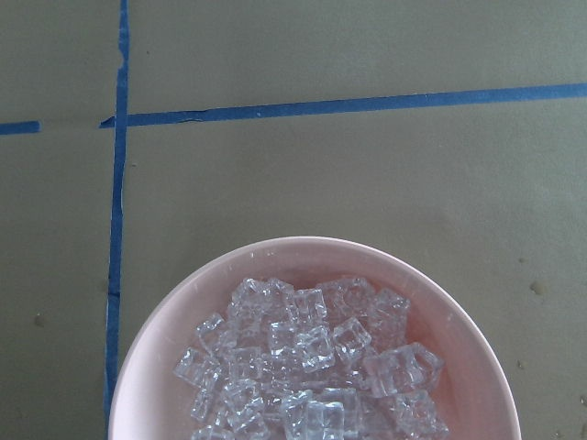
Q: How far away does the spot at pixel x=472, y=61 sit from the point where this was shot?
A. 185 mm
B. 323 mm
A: B
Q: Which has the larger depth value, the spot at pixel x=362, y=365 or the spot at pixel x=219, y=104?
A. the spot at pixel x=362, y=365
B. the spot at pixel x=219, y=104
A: B
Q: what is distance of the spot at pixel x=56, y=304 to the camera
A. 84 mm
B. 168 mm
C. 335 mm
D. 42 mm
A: C
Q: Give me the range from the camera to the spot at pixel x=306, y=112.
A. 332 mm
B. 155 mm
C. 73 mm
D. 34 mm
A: A
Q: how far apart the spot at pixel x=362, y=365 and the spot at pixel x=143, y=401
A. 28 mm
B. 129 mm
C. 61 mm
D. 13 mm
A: B
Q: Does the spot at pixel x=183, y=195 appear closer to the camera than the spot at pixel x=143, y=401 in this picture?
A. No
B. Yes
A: A
